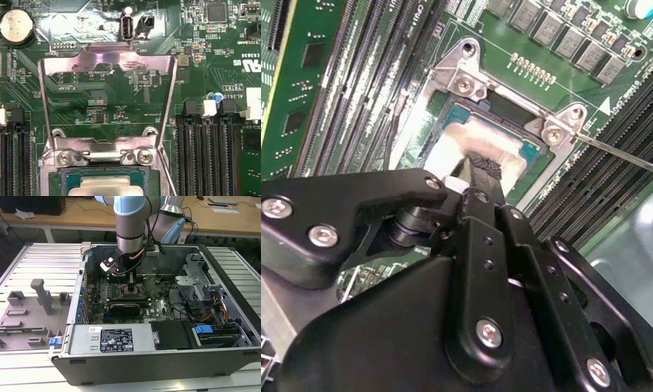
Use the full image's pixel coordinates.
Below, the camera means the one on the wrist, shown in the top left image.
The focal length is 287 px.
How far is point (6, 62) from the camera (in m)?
0.174
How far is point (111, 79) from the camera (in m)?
0.173
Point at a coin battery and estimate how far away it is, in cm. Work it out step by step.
Location: (17, 27)
Edge pixels: (6, 12), (24, 46)
Size in the image = sqrt((24 - 6)^2 + (46 - 12)^2) = 38 px
Actual size: about 2.3 cm
Distance from the camera = focal length * actual size / size in the image = 287 * 2.3 / 38 = 17.4 cm
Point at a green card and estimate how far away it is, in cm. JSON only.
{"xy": [260, 181], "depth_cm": 14.9}
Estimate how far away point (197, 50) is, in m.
0.175
